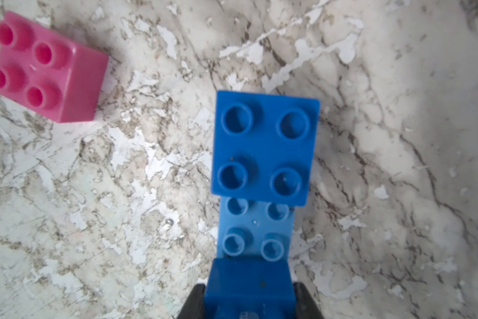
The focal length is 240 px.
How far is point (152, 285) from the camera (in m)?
0.133
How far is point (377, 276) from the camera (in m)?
0.119
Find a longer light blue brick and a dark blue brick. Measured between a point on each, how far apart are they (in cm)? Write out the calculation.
Longer light blue brick: at (257, 229), depth ≈ 8.6 cm
Dark blue brick: at (249, 294), depth ≈ 7.3 cm
Difference across the image ≈ 1.6 cm
Depth difference = 8.6 - 7.3 = 1.3 cm
Distance = √(difference across the image² + depth difference²) = √(1.6² + 1.3²) = 2.1 cm
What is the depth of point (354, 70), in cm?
10.2
